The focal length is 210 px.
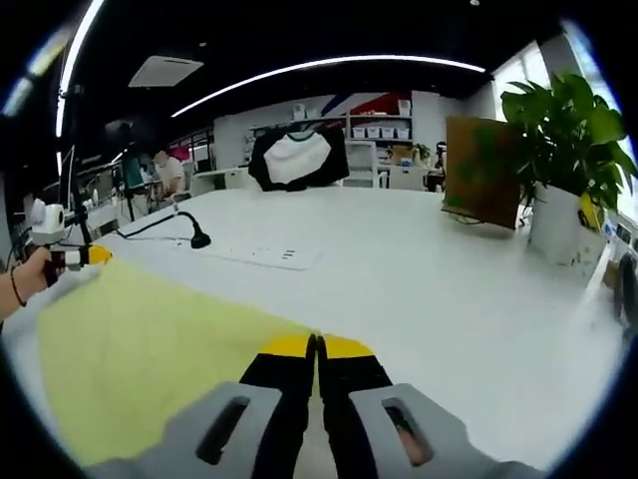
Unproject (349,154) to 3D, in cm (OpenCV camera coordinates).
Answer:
(33.0, -85.6, 199.6)

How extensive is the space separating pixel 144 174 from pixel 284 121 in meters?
4.40

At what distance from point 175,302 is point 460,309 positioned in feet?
0.94

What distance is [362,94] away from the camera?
13.405 ft

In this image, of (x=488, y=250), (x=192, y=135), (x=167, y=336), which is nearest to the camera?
(x=167, y=336)

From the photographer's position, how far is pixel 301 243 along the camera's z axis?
32.1cm

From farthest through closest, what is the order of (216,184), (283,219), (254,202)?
(216,184)
(254,202)
(283,219)

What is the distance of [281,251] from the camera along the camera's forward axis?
297 millimetres

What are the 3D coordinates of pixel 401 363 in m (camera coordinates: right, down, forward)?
(0.059, 0.088, 0.120)

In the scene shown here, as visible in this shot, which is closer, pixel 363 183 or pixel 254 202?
pixel 254 202

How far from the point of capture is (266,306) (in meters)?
0.19

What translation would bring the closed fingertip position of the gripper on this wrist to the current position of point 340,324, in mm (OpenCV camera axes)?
(8, 16, 36)

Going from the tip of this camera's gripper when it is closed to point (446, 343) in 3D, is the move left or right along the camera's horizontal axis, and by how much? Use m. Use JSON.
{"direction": "right", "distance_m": 0.090}

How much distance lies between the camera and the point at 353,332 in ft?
0.50

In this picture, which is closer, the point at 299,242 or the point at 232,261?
the point at 232,261

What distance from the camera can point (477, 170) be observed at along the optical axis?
37.3 centimetres

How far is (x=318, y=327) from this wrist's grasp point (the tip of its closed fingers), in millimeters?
40

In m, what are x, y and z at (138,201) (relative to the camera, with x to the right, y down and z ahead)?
(-1.853, -0.390, 1.570)

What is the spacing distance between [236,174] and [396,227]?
3.33 m

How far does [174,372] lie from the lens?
10.1 cm

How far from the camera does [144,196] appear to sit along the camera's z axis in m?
1.66

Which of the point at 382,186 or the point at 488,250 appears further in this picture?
the point at 382,186

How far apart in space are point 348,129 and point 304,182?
422.9 cm

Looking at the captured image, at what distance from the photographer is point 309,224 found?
1.332 feet

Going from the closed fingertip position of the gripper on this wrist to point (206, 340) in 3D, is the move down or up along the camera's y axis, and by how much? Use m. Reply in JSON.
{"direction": "down", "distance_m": 0.026}

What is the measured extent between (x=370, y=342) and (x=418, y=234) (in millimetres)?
250

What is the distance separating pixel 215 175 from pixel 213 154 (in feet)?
9.54
